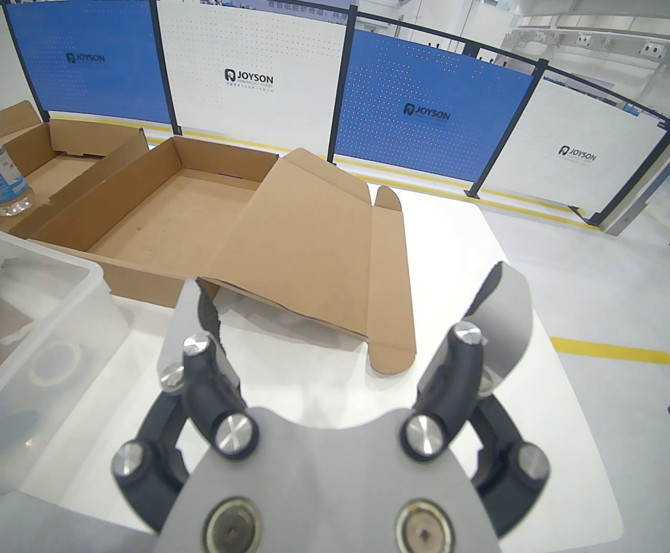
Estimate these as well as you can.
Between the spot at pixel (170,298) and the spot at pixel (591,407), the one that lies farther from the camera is the spot at pixel (591,407).
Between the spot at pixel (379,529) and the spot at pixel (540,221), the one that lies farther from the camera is the spot at pixel (540,221).
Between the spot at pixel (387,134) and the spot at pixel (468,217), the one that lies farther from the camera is the spot at pixel (387,134).
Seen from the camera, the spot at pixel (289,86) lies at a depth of 203.5 cm.
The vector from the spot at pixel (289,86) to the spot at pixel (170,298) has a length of 233.1 cm.
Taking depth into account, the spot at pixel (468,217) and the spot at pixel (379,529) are 60.3 cm apart.
